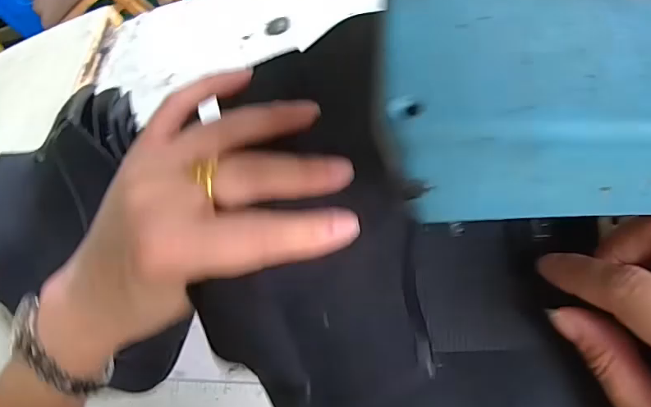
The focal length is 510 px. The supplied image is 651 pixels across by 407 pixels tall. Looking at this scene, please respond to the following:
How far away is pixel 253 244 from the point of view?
0.191 m

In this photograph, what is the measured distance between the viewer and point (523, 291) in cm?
19.2

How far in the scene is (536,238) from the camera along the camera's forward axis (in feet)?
0.652

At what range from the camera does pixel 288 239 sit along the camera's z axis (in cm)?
19.9

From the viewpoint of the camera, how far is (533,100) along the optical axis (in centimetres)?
9.5

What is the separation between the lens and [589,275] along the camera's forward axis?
156 mm

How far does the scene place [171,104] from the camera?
21.8 cm

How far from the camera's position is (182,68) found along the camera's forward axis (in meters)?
0.574
